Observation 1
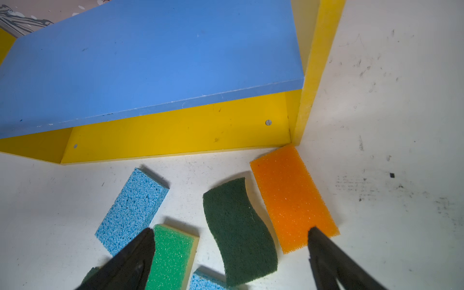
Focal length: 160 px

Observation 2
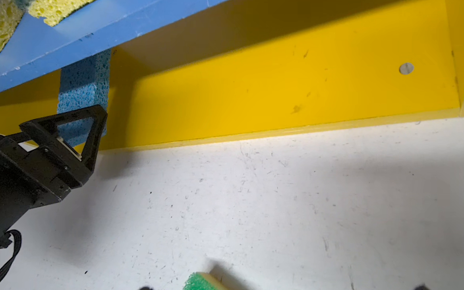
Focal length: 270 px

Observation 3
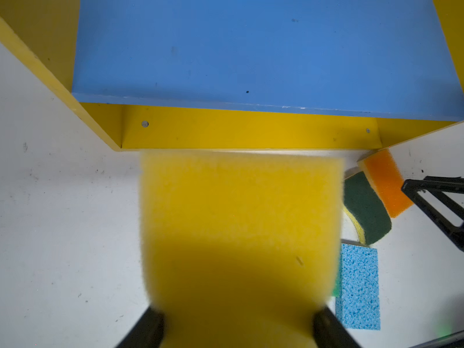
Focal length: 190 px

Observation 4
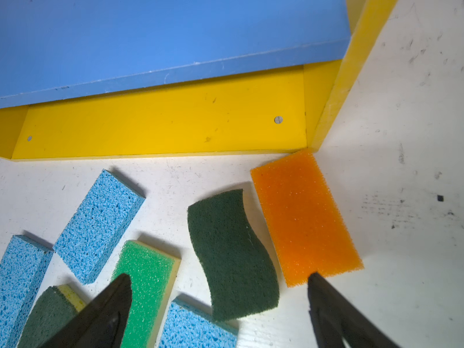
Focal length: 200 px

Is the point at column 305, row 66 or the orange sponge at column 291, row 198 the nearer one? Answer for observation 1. For the point at column 305, row 66 versus the orange sponge at column 291, row 198, closer to the camera is the point at column 305, row 66.
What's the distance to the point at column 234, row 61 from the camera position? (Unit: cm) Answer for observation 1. Measured from the camera, the point at column 234, row 61 is 14.4 cm away.
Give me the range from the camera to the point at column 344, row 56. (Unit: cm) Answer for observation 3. Along the camera's viewing axis, the point at column 344, row 56 is 23.7 cm out.
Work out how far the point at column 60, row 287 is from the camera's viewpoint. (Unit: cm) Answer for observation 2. From the lens, the point at column 60, row 287 is about 35.4 cm away.
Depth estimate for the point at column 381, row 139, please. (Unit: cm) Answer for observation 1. The camera is separated from the point at column 381, row 139 by 22.0 cm.
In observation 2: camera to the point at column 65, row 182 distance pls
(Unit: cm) Relative to the camera, the point at column 65, row 182 sits at a depth of 29.0 cm.
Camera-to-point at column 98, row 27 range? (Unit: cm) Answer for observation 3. The distance between the lens and the point at column 98, row 27 is 17.3 cm.
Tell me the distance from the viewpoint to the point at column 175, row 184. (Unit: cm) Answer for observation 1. The distance from the camera to the point at column 175, row 184 is 28.1 cm.
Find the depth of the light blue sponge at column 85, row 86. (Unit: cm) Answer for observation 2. The light blue sponge at column 85, row 86 has a depth from the camera of 35.6 cm.
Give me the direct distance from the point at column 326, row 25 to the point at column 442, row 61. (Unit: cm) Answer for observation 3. Going straight from the point at column 326, row 25 to the point at column 442, row 61 covers 20.3 cm.
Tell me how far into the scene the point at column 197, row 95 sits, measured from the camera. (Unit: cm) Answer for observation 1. The camera is separated from the point at column 197, row 95 by 14.3 cm.
